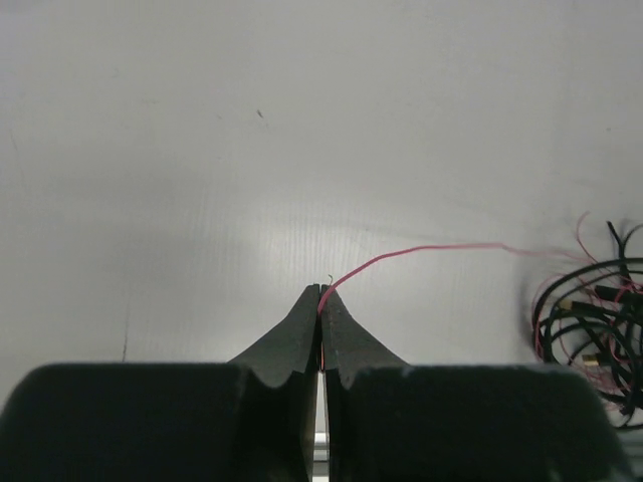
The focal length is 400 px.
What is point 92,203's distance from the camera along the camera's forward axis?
301 mm

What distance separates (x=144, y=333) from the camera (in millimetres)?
314

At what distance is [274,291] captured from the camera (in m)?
0.335

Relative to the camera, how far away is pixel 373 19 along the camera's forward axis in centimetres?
34.4

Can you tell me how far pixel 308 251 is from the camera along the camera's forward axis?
0.340m

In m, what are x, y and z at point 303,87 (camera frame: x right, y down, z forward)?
(-0.017, -0.135, 0.333)

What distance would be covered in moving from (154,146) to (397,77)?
21.6 cm

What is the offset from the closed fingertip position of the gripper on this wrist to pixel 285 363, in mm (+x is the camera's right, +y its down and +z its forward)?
(-6, 5, -73)

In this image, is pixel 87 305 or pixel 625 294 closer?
pixel 87 305

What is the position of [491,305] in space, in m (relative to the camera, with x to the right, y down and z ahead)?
(0.164, 0.057, 0.383)

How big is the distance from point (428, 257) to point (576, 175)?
18.5 centimetres

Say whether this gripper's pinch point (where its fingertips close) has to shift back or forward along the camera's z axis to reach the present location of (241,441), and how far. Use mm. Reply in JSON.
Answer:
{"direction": "back", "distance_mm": 116}

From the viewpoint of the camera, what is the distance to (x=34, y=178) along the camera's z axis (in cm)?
29.2

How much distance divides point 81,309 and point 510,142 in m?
0.407

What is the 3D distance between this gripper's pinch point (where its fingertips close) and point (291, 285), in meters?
0.191

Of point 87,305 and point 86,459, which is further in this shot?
point 87,305

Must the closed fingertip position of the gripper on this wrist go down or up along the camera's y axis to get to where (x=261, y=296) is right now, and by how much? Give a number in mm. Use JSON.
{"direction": "down", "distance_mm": 25}

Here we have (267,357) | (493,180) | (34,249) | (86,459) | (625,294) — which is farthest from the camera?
(625,294)

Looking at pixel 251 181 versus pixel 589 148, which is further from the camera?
pixel 589 148

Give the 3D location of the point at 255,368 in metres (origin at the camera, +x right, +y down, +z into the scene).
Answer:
(-0.012, 0.022, 0.072)

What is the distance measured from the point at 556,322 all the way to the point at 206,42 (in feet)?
1.378

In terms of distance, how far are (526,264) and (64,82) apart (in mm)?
432

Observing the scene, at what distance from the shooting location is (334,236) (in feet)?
1.130

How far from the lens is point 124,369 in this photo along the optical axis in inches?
1.33

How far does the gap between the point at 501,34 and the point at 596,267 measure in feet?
0.827

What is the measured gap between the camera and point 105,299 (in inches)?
12.07

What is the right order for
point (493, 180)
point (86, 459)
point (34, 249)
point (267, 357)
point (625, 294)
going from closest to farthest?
point (86, 459) < point (267, 357) < point (34, 249) < point (493, 180) < point (625, 294)
